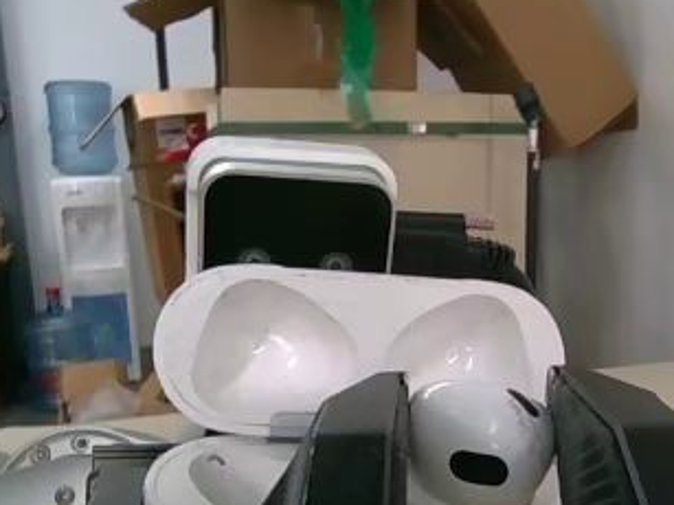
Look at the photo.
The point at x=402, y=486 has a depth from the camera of 2.7in.
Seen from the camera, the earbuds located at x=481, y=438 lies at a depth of 3.6in.
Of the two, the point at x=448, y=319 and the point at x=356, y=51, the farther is the point at x=356, y=51.
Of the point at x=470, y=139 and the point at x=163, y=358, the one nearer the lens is the point at x=163, y=358.
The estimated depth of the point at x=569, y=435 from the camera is 3.2in.
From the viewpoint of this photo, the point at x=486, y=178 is 43.6in away.
